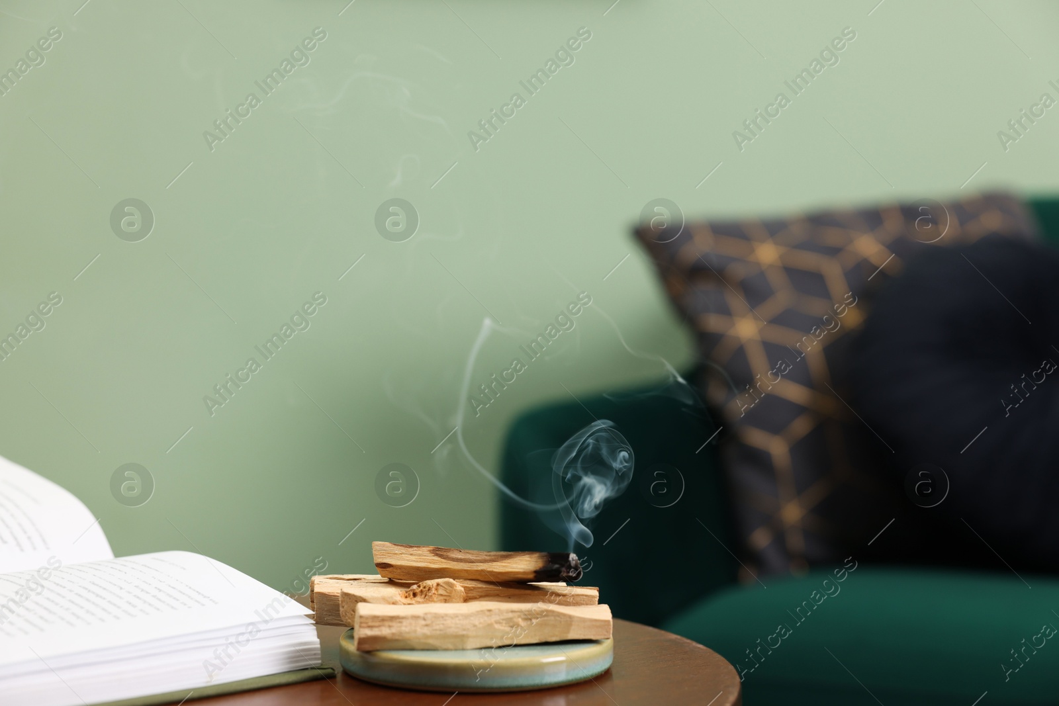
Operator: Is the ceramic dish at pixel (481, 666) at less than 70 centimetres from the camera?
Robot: yes
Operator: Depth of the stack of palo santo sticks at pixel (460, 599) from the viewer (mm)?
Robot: Depth: 548 millimetres.
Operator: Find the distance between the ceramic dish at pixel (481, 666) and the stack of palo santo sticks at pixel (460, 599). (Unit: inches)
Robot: Somewhere around 1.9 inches.
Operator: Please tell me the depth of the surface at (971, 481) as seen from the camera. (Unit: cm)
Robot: The depth is 80.8 centimetres.
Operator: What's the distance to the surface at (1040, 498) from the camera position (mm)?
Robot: I'd say 796 millimetres.
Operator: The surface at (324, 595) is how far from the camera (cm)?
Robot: 58.1 centimetres or so.
